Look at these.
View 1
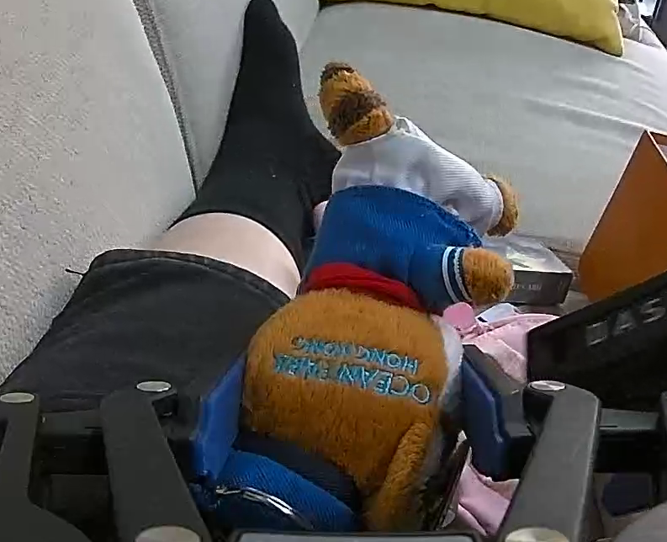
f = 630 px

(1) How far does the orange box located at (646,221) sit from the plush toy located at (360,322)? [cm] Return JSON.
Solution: {"answer_cm": 26.7}
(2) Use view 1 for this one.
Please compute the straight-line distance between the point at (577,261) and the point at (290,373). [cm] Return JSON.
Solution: {"answer_cm": 34.6}
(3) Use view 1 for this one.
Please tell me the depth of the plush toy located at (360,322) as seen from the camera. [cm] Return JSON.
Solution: {"answer_cm": 11.8}
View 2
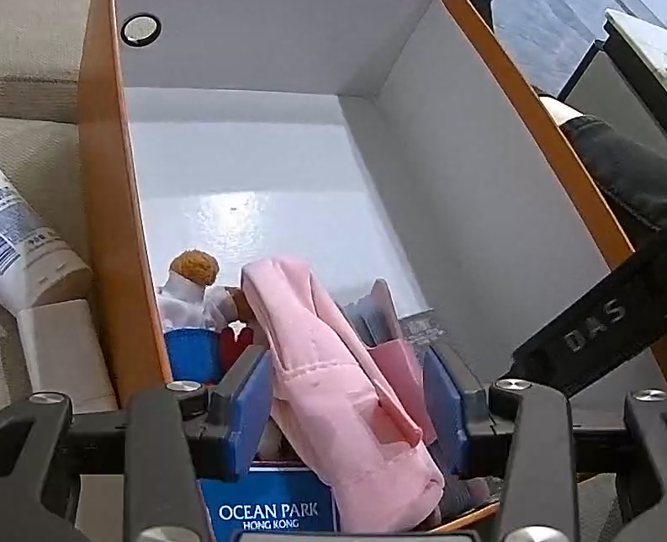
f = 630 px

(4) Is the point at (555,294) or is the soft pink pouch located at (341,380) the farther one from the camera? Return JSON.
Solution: {"answer": "point at (555,294)"}
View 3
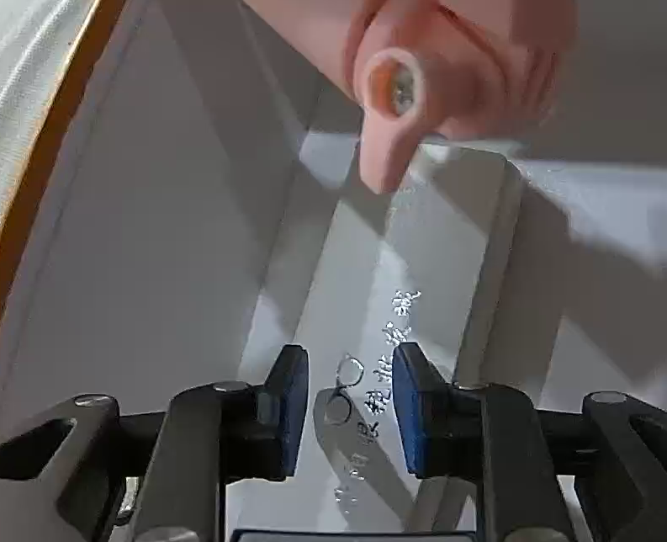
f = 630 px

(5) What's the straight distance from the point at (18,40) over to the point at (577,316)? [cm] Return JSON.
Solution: {"answer_cm": 38.6}
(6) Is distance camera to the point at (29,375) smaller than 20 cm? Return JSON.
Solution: {"answer": true}
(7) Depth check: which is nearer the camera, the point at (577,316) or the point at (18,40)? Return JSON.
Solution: {"answer": "point at (577,316)"}
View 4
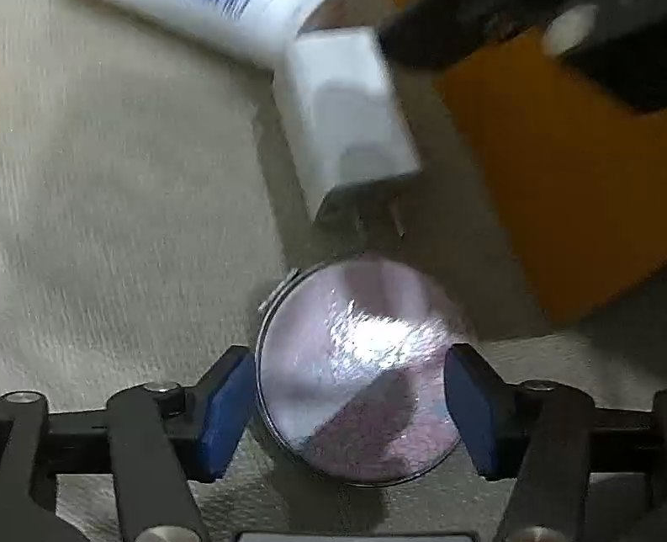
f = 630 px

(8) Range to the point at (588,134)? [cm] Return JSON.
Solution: {"answer_cm": 15.6}
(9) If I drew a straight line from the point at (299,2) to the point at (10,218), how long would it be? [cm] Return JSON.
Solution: {"answer_cm": 12.4}
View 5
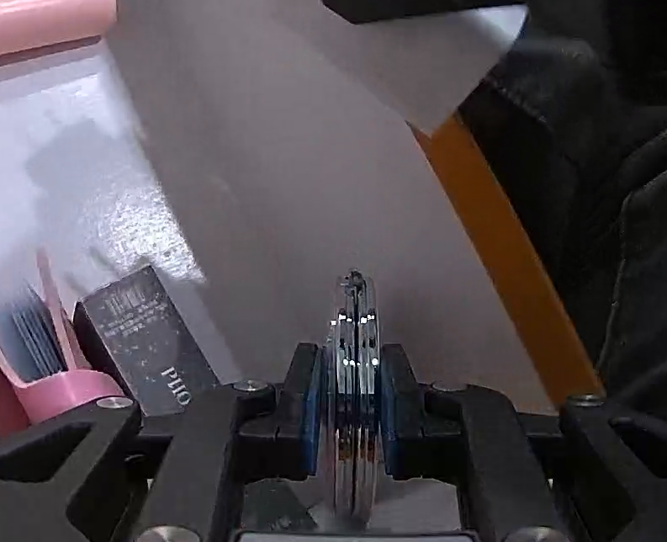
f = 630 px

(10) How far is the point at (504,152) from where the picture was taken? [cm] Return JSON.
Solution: {"answer_cm": 25.3}
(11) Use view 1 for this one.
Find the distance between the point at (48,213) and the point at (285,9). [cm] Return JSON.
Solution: {"answer_cm": 42.0}
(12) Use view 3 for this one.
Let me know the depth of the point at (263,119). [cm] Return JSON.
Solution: {"answer_cm": 19.9}
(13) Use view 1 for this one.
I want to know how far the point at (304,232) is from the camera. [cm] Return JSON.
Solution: {"answer_cm": 37.5}
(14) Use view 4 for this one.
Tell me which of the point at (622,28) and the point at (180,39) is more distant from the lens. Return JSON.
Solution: {"answer": "point at (180,39)"}
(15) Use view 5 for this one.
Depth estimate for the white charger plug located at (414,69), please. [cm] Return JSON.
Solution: {"answer_cm": 12.6}
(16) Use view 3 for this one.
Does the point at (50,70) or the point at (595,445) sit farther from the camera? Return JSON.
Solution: {"answer": "point at (50,70)"}
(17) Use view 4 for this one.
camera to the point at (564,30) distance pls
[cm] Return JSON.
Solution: {"answer_cm": 8.0}
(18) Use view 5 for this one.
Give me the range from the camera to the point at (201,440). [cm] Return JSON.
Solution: {"answer_cm": 8.6}
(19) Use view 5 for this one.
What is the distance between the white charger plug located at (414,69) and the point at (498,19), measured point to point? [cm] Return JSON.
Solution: {"answer_cm": 2.1}
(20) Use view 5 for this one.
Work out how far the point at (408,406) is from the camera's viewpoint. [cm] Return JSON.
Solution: {"answer_cm": 10.4}
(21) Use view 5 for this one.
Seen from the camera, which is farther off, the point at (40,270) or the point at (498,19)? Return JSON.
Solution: {"answer": "point at (40,270)"}
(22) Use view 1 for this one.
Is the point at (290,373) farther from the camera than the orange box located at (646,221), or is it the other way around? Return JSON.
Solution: {"answer": "orange box located at (646,221)"}
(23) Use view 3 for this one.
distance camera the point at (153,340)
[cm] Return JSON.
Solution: {"answer_cm": 16.6}
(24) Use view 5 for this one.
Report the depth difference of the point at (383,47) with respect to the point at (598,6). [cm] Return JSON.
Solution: {"answer_cm": 5.7}
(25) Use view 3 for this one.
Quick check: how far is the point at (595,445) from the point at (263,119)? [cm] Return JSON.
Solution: {"answer_cm": 14.9}
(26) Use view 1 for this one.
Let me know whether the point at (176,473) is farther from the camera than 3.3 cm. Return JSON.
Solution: {"answer": true}
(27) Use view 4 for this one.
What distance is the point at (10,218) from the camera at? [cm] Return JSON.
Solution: {"answer_cm": 19.5}
